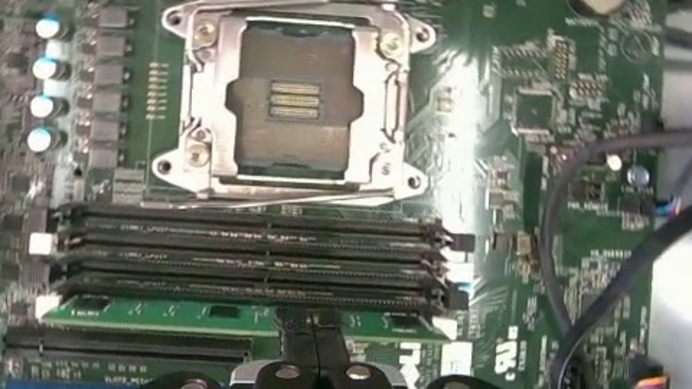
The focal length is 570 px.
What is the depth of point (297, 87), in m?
0.214
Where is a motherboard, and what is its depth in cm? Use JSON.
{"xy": [231, 94], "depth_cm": 21.3}
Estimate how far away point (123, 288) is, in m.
0.215
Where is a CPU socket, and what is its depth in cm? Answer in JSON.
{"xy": [294, 94], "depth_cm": 21.4}
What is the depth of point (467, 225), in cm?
21.8
